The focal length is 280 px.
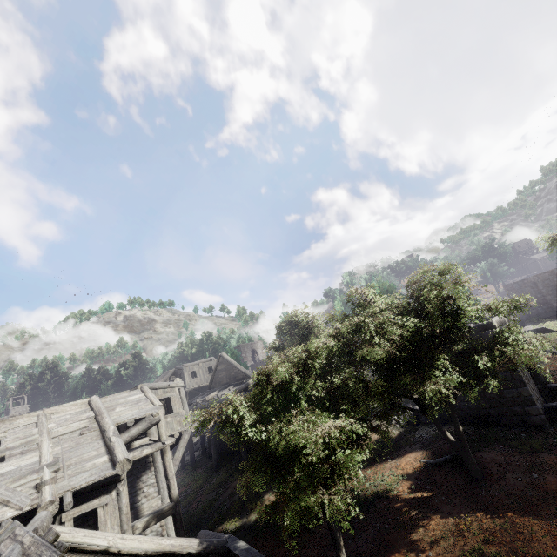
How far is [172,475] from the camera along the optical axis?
1367cm

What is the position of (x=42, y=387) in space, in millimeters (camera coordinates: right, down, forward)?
(-57004, 26350, 67188)

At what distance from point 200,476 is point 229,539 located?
1627cm

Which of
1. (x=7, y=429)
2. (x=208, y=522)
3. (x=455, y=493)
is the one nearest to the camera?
(x=455, y=493)

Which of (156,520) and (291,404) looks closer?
(291,404)

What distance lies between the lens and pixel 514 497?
9188 millimetres

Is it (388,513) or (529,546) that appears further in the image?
(388,513)

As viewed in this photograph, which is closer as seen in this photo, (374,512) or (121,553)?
(121,553)

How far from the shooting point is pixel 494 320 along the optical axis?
14.7 meters

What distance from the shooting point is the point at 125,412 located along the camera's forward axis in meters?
13.9

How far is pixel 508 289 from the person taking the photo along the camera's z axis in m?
40.9

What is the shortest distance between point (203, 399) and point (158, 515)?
1354 cm

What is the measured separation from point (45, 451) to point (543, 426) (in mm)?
21616

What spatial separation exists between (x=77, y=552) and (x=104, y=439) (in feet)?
17.2

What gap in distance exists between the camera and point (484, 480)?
1037 cm

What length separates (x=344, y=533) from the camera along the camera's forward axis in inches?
440

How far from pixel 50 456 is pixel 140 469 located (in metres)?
5.49

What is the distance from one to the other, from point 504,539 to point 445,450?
542cm

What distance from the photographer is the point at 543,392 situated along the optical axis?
1577 cm

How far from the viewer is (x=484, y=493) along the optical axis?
988 centimetres

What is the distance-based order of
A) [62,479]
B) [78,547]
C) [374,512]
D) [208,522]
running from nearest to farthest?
1. [78,547]
2. [62,479]
3. [374,512]
4. [208,522]

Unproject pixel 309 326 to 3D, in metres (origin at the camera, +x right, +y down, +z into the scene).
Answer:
(2.07, 3.24, 18.69)

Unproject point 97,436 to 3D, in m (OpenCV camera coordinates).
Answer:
(-7.80, 6.79, 11.98)
